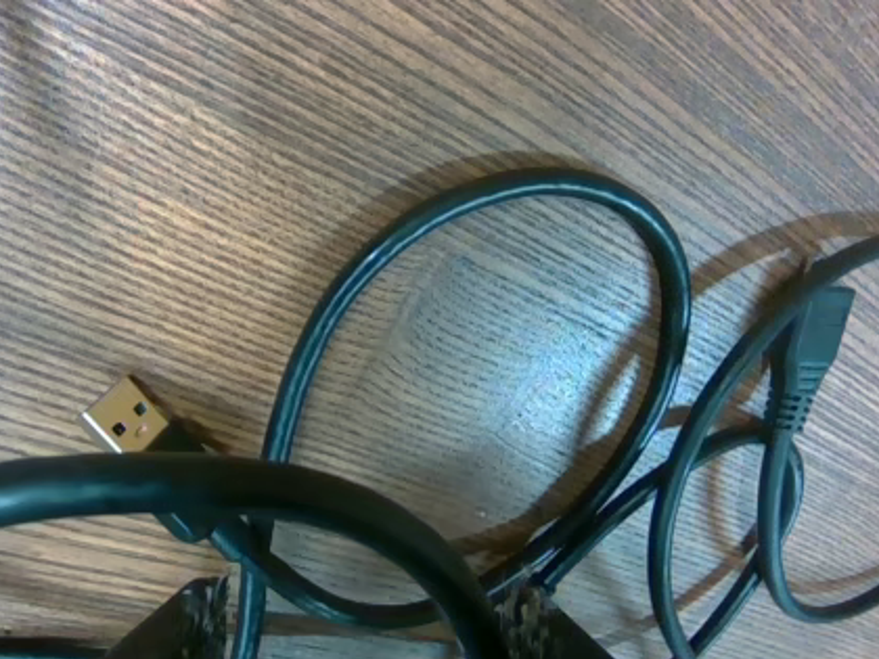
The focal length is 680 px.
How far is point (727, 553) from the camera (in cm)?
21.0
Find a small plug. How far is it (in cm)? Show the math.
Location: (806, 346)
Opposite edges: (770, 425), (835, 287)
Span in the image = sqrt((835 - 770)^2 + (425 - 287)^2) = 153 px
Physical span ≈ 4.0 cm
Distance = focal length * physical span / span in the image = 680 * 4.0 / 153 = 17.8 cm
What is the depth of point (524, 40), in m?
0.123
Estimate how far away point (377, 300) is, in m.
0.137
